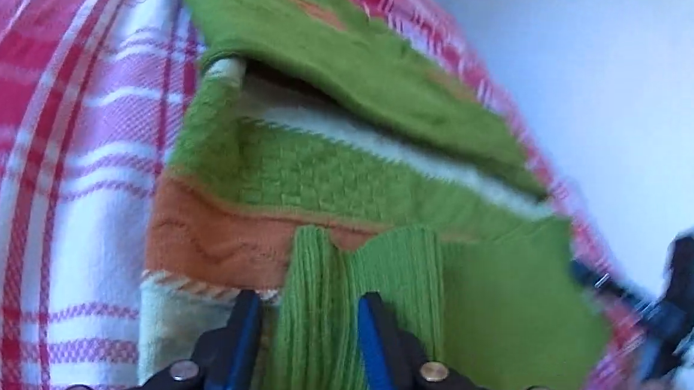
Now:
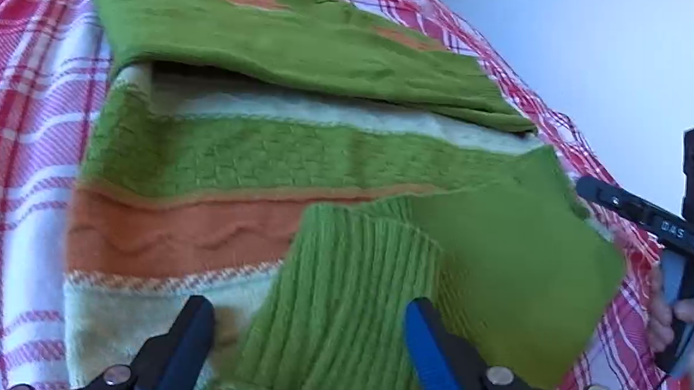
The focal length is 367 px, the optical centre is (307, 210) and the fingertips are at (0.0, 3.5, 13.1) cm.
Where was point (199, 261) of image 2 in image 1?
[279, 278]
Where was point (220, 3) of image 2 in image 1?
[298, 11]
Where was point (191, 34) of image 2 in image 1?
[282, 39]
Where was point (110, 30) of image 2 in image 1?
[201, 12]
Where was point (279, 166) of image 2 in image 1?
[354, 195]
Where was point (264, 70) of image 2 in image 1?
[346, 94]
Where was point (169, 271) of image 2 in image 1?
[250, 283]
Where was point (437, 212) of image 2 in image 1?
[472, 261]
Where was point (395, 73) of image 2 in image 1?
[447, 121]
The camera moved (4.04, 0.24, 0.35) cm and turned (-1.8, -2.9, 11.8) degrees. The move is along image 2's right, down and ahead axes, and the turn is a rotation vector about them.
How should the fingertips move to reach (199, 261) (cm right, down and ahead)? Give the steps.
Match in image 1: (279, 278)
Lens distortion: small
With the camera's turn undone = (279, 278) rotated by (1.8, 2.9, -11.8) degrees = (311, 268)
Disparity in x = 311 − 199 = 112 px
Pixels from centre = 311 − 307 = 4 px
Depth = (focal length × move right − pixels from centre × move ahead) ÷ disparity = (367 × 4.04 − 4 × 0.35) ÷ 112 = (1482.68 − 1.4) ÷ 112 = 1481.28 ÷ 112 = 13.2 cm
Right of the camera = (x − centre x) × depth ÷ focal length = (199 − 307) × 13.2 ÷ 367 = -3.9 cm
Down from the camera = (y − centre y) × depth ÷ focal length = (261 − 210) × 13.2 ÷ 367 = 1.8 cm
From the fingertips = (right, down, depth) − fingertips = (-3.9, 1.8, 13.2) − (0.0, 3.5, 13.1) = (-3.9, -1.7, 0.1) cm
Between the fingers? maybe
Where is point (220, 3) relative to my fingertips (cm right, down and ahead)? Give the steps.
Match in image 1: (298, 11)
Lens distortion: too large to triangulate
Estimated depth ≈ 24.0 cm
Right of the camera ≈ -6.5 cm
Down from the camera ≈ -15.6 cm
From the fingertips = (right, down, depth) − fingertips = (-6.5, -15.6, 24.0) − (0.0, 3.5, 13.1) = (-6.5, -19.1, 10.9) cm
Between the fingers? no
